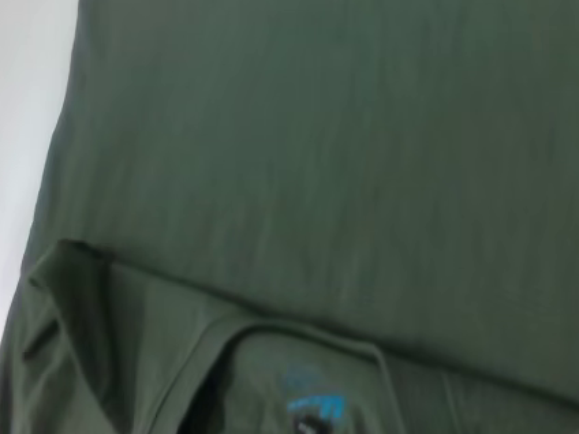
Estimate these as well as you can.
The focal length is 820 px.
Is the surface at 402,124 at less than 570 millimeters from the camera? Reply YES or NO. Answer: YES
I'm checking: the surface at 425,369 further than 200 millimeters from the camera? Reply YES or NO. Answer: YES
Judging by depth only, is the surface at 67,47 nearer to the viewer than the surface at 413,32? Reply YES or NO. Answer: NO
